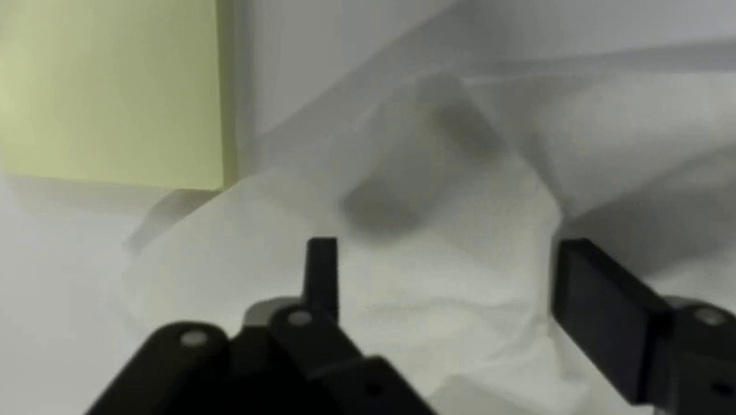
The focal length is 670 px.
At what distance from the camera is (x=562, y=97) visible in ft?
0.512

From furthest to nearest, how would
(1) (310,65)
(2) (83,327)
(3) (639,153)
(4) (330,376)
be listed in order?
(2) (83,327) > (1) (310,65) > (3) (639,153) > (4) (330,376)

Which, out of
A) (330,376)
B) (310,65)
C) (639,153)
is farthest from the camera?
(310,65)

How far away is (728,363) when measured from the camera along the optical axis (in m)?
0.106

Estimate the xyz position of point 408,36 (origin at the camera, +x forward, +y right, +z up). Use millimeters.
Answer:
(165, 10, 42)

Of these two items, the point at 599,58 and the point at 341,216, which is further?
the point at 341,216

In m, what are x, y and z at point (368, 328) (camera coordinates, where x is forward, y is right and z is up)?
(0.182, 0.000, -0.032)

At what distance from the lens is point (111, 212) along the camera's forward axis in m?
0.204

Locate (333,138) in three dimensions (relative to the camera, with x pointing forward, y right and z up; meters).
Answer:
(0.177, -0.009, 0.018)

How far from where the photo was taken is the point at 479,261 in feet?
0.557

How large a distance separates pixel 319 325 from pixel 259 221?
66 millimetres

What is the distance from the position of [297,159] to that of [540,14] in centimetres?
7.1

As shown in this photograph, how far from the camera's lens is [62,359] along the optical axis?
0.225m

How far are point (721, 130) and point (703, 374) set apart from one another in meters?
0.066

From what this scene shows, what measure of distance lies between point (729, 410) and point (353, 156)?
0.103 metres

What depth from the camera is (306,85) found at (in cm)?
17.5

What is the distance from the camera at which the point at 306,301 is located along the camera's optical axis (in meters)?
0.134

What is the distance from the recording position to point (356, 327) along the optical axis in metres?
0.182

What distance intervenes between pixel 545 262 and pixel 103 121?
0.124 metres

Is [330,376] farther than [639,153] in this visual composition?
No

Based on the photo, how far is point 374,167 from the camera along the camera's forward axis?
6.76 inches

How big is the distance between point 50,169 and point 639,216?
159mm
